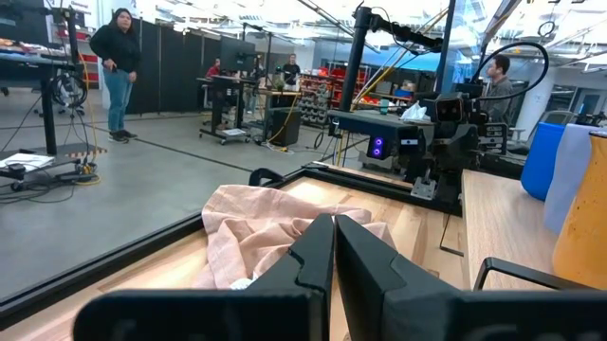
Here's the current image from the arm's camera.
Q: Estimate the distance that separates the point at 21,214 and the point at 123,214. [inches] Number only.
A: 19.9
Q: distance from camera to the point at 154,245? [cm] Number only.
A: 45.6
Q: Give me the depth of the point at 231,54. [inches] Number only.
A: 141.3
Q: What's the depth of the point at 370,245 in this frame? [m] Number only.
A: 0.079
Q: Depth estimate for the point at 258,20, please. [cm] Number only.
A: 433.5
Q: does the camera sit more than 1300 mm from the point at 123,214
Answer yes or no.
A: Yes
